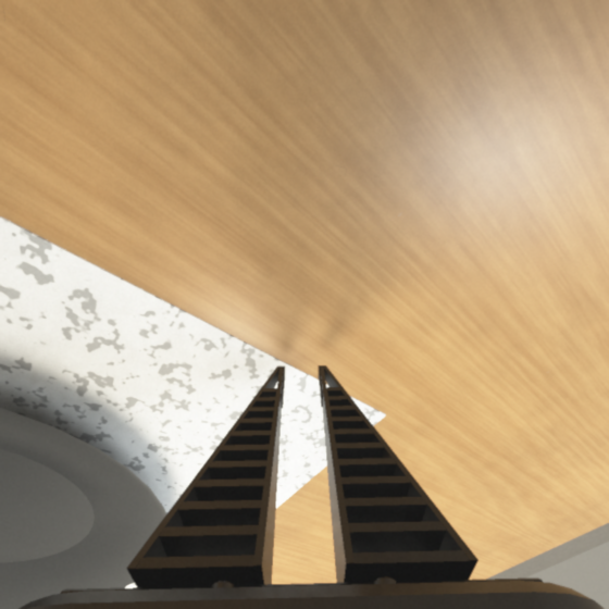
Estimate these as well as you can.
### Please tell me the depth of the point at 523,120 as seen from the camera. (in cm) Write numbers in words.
eleven centimetres

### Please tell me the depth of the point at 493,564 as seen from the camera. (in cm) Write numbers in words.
thirty-five centimetres

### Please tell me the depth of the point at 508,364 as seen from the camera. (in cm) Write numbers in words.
eighteen centimetres

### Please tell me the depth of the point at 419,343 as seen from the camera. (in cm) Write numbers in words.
sixteen centimetres

